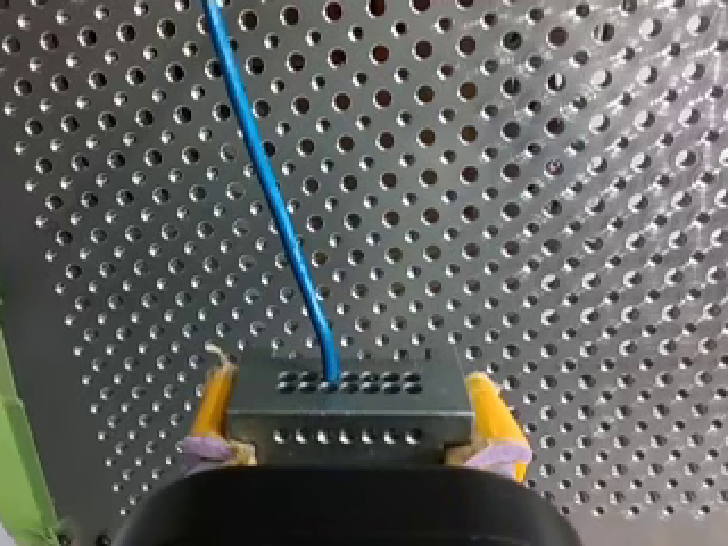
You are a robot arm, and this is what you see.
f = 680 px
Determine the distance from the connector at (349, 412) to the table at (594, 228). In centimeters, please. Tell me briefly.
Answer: Best guess: 26.9 cm.
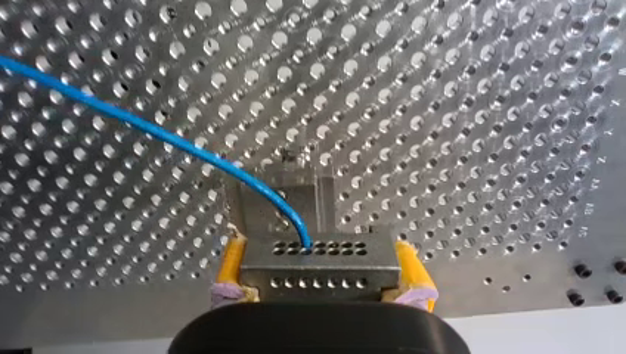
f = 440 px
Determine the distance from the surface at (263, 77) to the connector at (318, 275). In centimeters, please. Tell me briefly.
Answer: Best guess: 18.1 cm.
